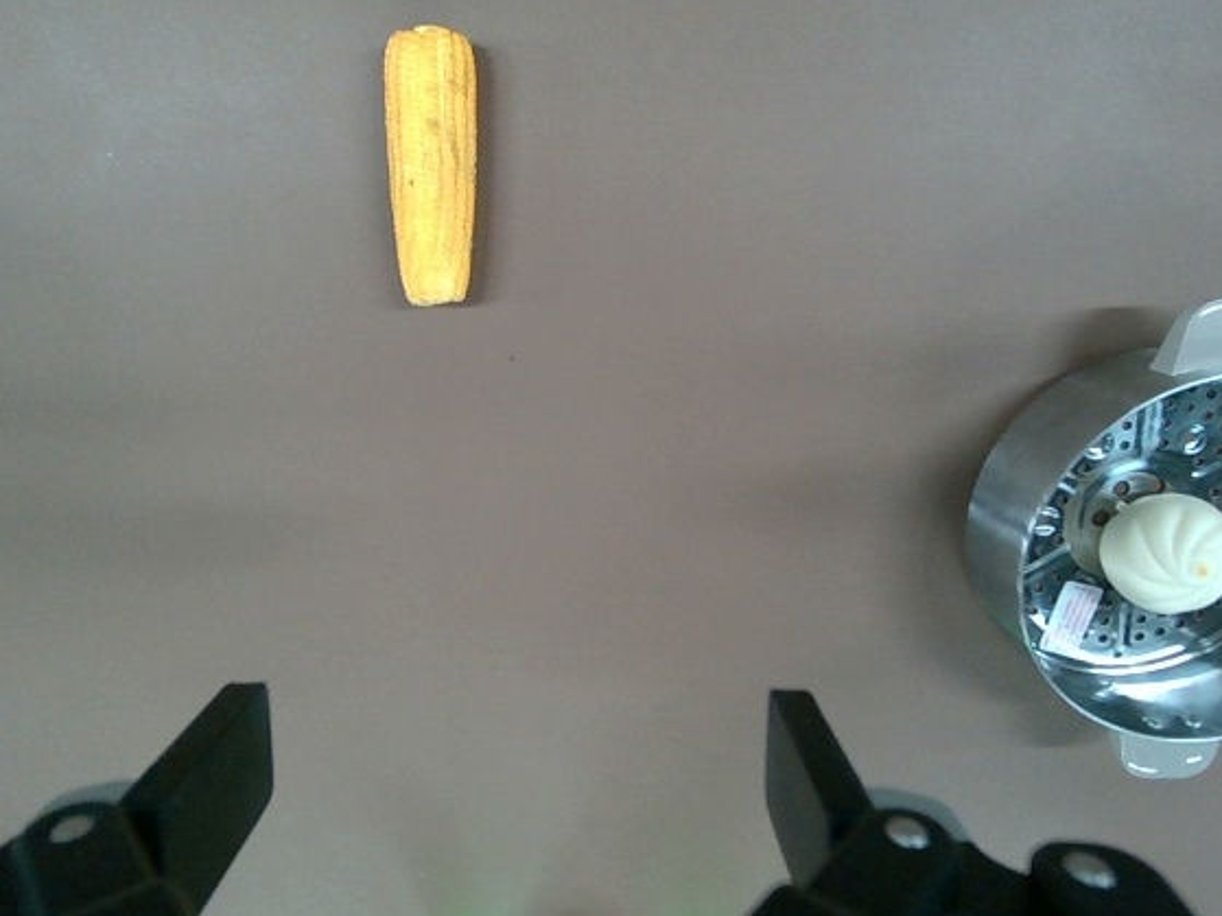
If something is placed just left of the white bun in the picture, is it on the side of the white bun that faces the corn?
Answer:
yes
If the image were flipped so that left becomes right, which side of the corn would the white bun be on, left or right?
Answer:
left
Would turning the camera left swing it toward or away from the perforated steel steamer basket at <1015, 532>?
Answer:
away from
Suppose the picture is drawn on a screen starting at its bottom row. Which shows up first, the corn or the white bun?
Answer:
the white bun
